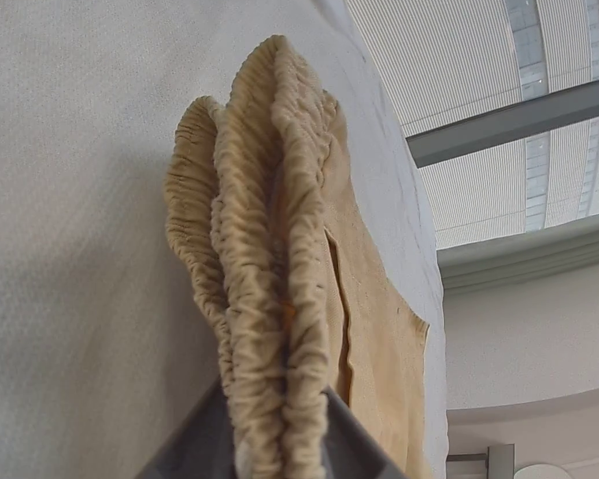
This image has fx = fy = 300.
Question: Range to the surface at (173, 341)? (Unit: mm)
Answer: 103 millimeters.

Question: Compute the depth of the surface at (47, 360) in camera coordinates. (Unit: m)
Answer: 0.063 meters.

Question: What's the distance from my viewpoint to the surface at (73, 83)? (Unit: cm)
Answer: 7.8 centimeters.

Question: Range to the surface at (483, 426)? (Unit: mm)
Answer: 1774 millimeters.

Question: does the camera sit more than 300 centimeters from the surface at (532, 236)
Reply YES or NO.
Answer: NO.

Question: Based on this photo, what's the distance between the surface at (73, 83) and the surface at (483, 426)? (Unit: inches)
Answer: 102.0 inches.

